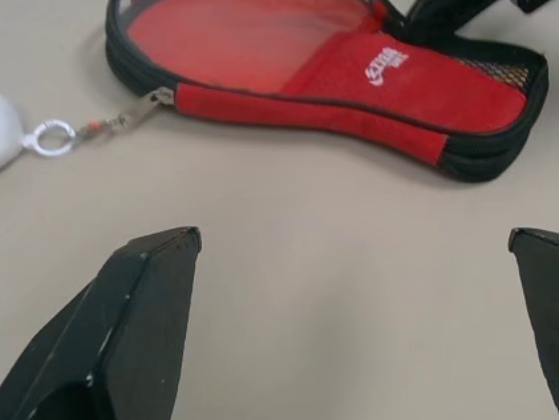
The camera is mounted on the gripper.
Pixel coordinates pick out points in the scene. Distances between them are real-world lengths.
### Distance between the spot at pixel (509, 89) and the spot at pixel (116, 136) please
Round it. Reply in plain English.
About 22cm apart.

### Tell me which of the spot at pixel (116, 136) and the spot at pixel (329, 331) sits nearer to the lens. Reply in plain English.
the spot at pixel (329, 331)

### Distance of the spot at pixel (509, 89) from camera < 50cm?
Yes.

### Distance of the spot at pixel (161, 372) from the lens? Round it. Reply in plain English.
The camera is 8cm from the spot at pixel (161, 372).

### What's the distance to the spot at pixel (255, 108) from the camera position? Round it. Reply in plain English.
Depth: 28cm.

